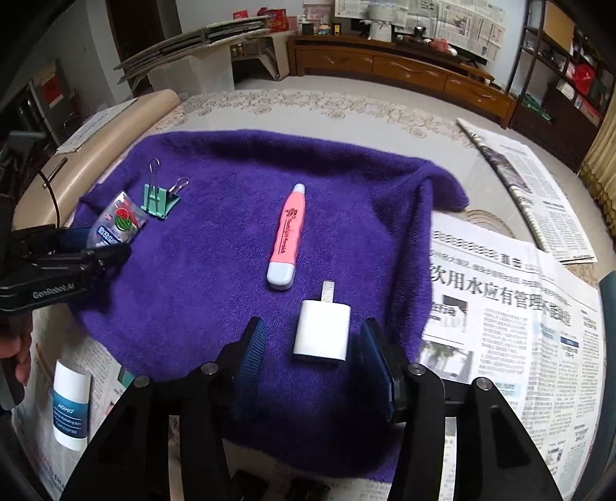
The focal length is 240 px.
**Any idea how far the pink pen-shaped stick at pixel (287,231) is from the surface at (447,373) (cm)? Number only.**
14.2

**What distance is the pink pen-shaped stick at pixel (287,231) from the camera at (cm)? Number only.**
15.7

**depth of the towel at pixel (230,162)
Answer in cm. Number only.**
21.3

**Is the surface at (447,373) farther from the camera than the surface at (391,374)?**
yes

**Quick one: depth of the white plug charger at pixel (323,331) (cm)? Number only.**
11.0

**In this photo, does the surface at (258,424) lie less than 18 cm from the point the shot was taken from?**
yes

**Which of the surface at (511,204) or the surface at (464,387) is the shorter distance from the camera?**
surface at (464,387)

